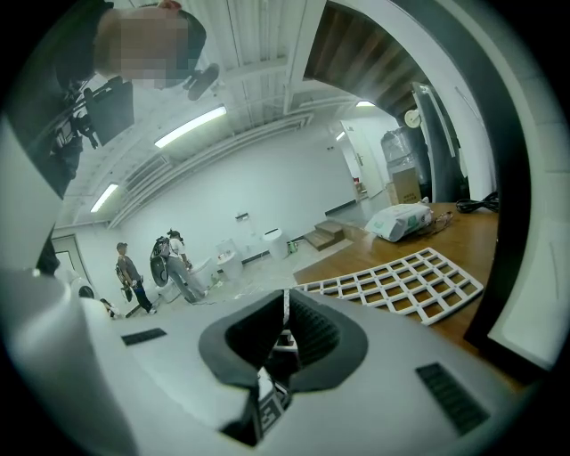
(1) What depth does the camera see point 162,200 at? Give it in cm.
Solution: Close to 277.2 cm.
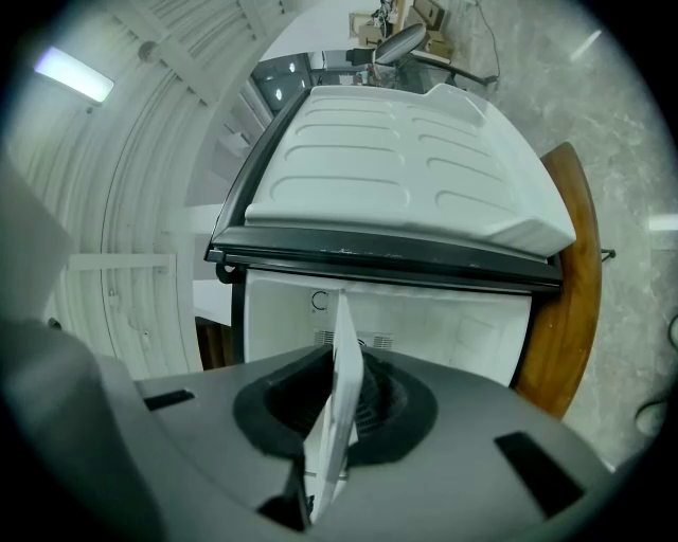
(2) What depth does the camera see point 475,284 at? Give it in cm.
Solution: Close to 13.0 cm.
